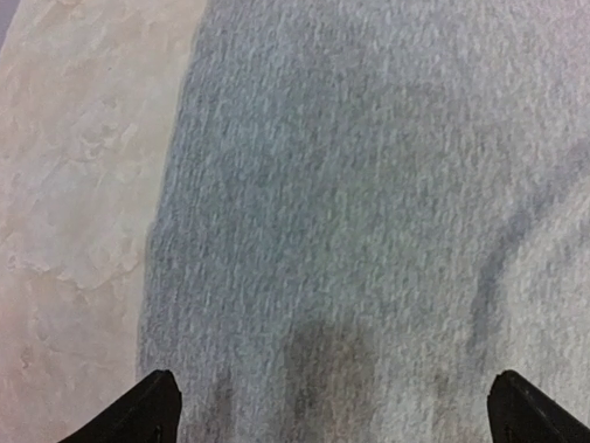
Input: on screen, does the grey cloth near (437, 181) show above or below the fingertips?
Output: above
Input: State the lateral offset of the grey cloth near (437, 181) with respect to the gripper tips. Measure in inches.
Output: 1.8 inches to the right
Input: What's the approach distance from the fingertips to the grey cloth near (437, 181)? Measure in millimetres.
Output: 98 millimetres
